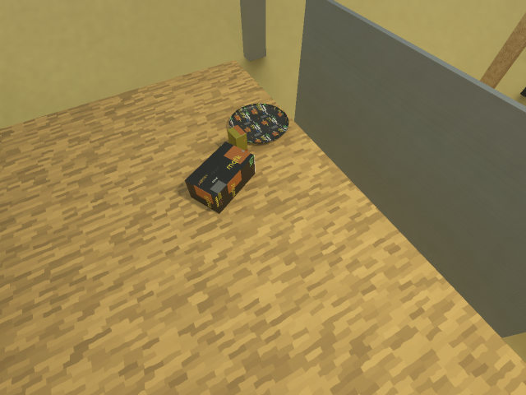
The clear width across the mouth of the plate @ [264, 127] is 17.1 cm.
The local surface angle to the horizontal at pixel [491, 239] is 90 deg.
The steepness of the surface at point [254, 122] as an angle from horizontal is 0 deg.
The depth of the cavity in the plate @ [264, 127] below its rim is 1.6 cm.
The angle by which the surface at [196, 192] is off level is 89 deg.
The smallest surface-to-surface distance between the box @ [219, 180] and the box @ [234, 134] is 1.7 cm.
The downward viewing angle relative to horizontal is 54 deg.
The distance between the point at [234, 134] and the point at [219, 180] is 14.6 cm.
